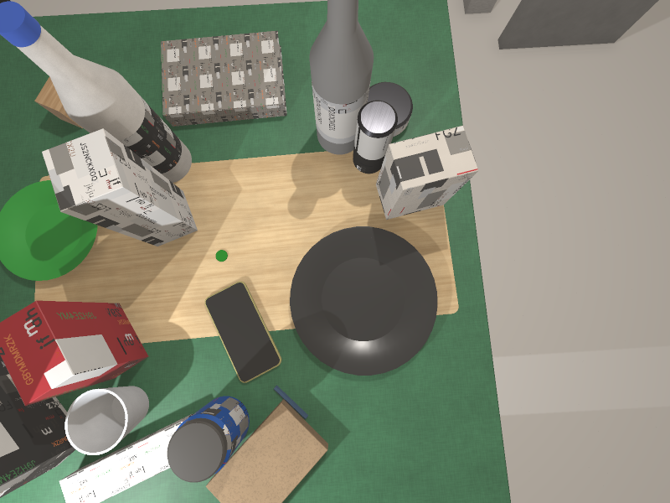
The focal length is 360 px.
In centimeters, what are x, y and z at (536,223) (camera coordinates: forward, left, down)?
(135.9, -75.6, -10.5)

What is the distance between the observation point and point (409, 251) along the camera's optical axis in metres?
0.563

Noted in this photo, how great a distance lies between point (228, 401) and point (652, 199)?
1.661 meters

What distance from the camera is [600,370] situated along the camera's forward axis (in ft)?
4.178

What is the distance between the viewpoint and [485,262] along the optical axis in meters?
1.335

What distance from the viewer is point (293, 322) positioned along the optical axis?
0.544 meters

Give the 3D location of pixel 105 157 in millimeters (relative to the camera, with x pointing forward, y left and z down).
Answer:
(382, 243, -100)

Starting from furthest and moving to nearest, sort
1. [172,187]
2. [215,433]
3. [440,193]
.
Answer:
[172,187] → [440,193] → [215,433]

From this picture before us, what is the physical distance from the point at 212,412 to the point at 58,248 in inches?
14.68

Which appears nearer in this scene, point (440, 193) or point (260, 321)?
point (440, 193)

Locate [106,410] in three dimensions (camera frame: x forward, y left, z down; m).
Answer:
(0.527, 0.332, 0.231)

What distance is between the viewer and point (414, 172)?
0.444 meters

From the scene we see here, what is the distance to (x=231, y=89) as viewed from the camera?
0.585 metres

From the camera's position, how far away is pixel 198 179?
1.958ft

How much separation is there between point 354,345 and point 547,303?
3.491 ft

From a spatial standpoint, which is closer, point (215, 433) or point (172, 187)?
point (215, 433)

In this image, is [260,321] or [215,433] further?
[260,321]

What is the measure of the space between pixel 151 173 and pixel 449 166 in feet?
1.260

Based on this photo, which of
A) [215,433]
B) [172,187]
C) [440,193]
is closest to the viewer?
[215,433]

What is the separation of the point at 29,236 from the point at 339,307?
1.662ft

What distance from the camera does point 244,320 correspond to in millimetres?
552

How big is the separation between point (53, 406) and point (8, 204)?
320 millimetres

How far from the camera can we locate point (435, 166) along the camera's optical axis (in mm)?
445
